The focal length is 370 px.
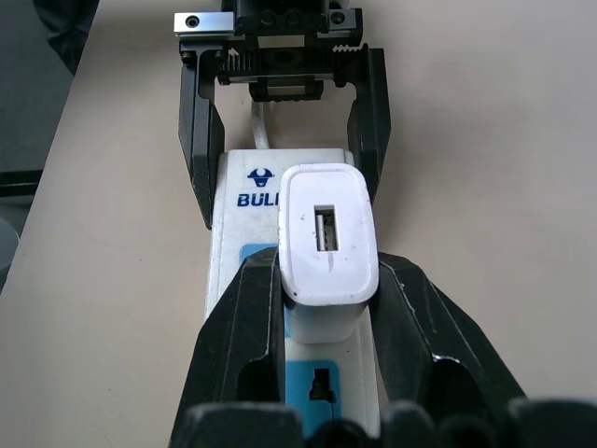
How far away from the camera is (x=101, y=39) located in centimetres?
23.1

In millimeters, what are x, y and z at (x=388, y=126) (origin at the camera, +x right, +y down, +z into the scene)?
(40, -41, 154)

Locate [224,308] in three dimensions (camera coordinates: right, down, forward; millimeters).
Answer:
(-13, 17, 72)

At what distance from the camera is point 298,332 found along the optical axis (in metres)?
0.105

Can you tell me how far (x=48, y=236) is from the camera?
174 mm

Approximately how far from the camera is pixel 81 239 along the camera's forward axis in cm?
17.4

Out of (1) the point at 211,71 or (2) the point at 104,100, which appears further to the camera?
(2) the point at 104,100

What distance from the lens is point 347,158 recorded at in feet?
0.508

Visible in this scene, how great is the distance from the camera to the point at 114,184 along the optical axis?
18.6 cm

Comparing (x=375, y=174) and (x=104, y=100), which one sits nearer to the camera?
(x=375, y=174)

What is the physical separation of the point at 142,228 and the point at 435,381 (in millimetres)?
151

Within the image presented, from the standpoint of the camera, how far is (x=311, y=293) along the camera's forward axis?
8.1 centimetres

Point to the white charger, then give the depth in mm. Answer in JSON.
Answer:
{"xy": [328, 234], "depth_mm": 93}

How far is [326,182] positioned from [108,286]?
0.121 meters

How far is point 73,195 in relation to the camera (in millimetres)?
184

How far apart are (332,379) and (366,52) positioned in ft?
0.426

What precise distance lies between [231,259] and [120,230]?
73mm

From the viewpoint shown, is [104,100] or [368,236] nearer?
[368,236]
